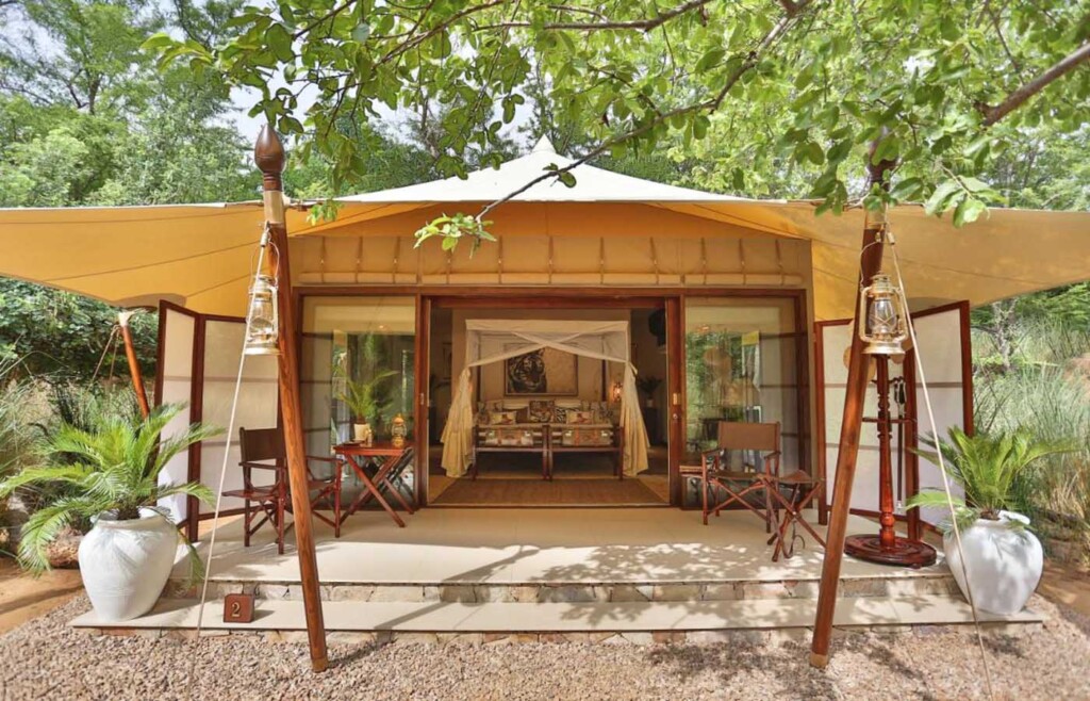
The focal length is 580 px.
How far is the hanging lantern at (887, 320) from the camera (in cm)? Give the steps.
Endpoints: (883, 273), (883, 356)
Physical size: about 34.6 cm
Apparent size = 356 - 273 = 83 px
Depth = focal length * physical size / apparent size = 580 * 34.6 / 83 = 241.8 cm
